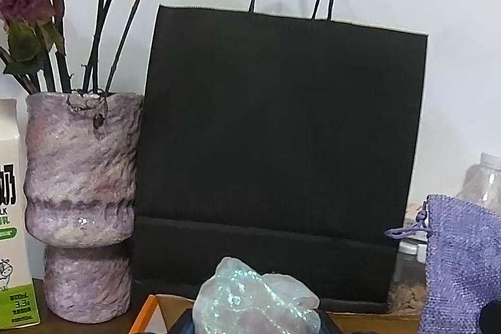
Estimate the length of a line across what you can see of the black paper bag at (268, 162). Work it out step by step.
True size ≈ 25.0 cm
Edge pixels: (138, 149), (410, 177)
Size in pixels = √((410 - 138)² + (177 - 149)²) = 273 px
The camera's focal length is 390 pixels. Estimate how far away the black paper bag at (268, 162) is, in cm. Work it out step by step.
Depth = focal length × true size / size in pixels = 390 × 25.0 / 273 = 35.7 cm
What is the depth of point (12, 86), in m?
0.42
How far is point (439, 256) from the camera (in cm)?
18.0
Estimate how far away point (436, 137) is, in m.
0.45
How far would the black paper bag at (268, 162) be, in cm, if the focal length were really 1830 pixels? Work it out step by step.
Depth = focal length × true size / size in pixels = 1830 × 25.0 / 273 = 167.6 cm
